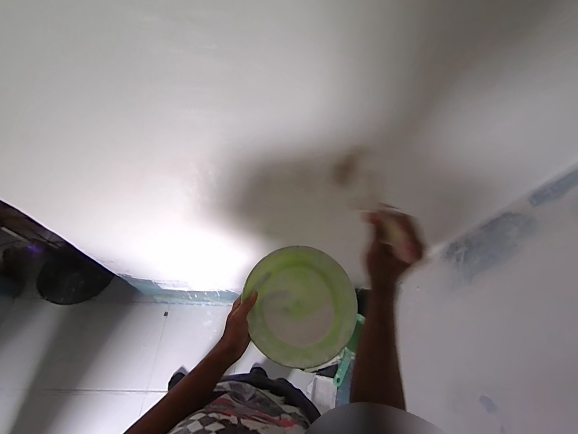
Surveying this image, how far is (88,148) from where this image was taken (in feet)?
2.407

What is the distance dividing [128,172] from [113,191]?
0.084 m

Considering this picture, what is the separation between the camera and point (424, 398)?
560mm

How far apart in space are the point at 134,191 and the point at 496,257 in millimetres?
1095

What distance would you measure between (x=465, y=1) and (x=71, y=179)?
1056 mm

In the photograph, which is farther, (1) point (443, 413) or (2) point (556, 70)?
(1) point (443, 413)

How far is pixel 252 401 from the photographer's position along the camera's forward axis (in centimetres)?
40.9

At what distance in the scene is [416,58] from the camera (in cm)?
51.9

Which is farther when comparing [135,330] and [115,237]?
[135,330]

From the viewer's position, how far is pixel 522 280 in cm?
44.5

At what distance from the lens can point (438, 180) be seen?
2.025 feet

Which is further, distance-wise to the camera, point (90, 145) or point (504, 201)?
point (90, 145)

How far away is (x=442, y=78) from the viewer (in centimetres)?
52.1

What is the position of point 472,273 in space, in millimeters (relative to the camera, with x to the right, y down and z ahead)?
(415, 129, 557)

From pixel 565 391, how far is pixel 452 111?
51.2 cm

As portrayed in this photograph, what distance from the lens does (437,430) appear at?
1.661 feet

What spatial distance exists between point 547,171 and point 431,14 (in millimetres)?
360

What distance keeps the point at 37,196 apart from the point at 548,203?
118.7 centimetres

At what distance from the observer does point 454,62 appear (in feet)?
1.628

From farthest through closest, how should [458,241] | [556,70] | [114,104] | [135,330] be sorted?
[135,330], [114,104], [458,241], [556,70]

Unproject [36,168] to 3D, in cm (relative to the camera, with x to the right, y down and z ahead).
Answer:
(-67.0, -12.9, 65.3)

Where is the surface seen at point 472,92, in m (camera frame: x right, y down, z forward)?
(0.376, -0.255, 0.504)

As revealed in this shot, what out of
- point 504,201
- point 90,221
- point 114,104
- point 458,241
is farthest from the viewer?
point 90,221
